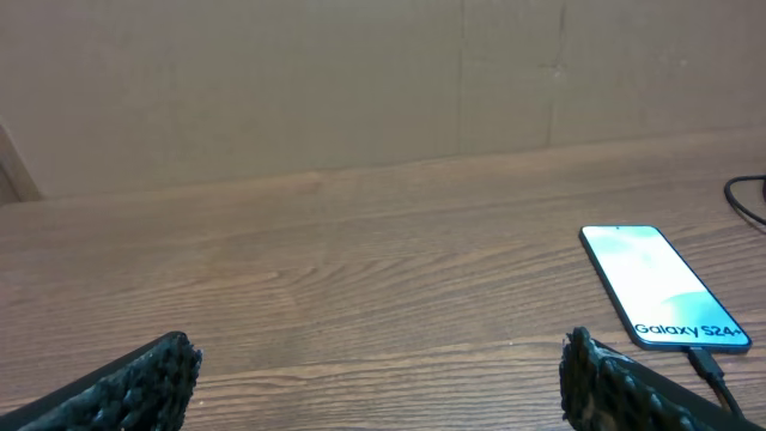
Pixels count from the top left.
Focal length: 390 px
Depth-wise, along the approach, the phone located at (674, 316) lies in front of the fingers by 17 cm.
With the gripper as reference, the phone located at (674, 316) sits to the right.
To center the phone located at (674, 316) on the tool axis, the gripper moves 23 cm to the right and 13 cm down.
